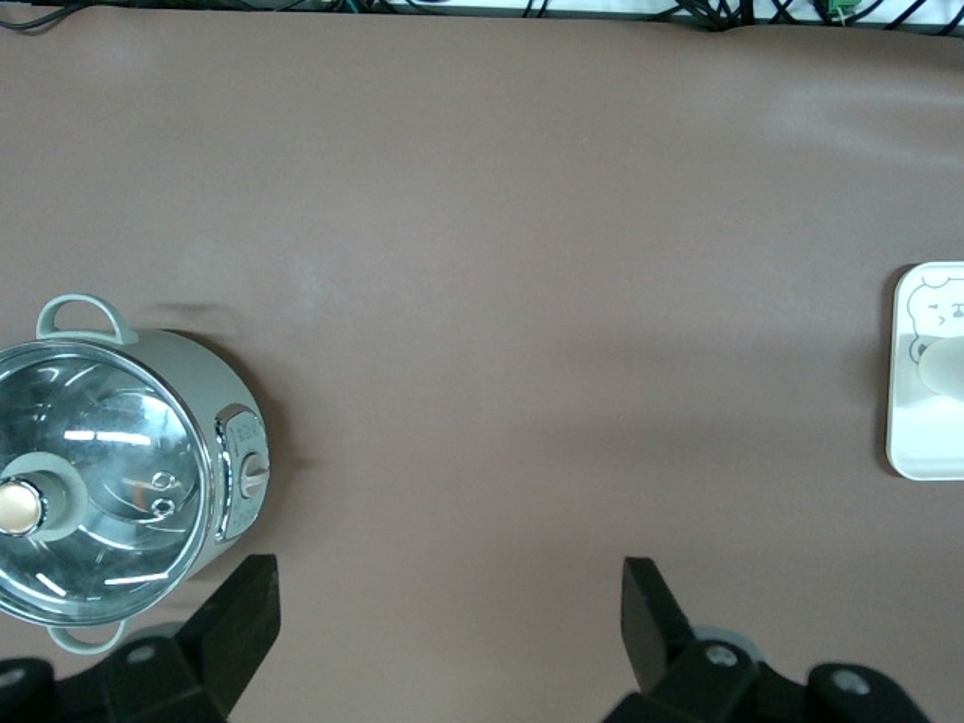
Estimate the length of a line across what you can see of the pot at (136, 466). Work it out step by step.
Physical size ≈ 24.0 cm
Edges: (134, 330), (134, 615)
Size in pixels = 615 - 330 = 285 px
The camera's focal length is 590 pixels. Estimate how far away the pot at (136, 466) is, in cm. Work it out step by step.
Distance from the camera = focal length × physical size / size in pixels = 590 × 24.0 / 285 = 49.7 cm
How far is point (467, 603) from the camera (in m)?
0.618
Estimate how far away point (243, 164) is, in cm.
58.1
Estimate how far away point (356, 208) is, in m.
0.583
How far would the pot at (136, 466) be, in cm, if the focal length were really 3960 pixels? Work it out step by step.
Distance from the camera = focal length × physical size / size in pixels = 3960 × 24.0 / 285 = 333.5 cm
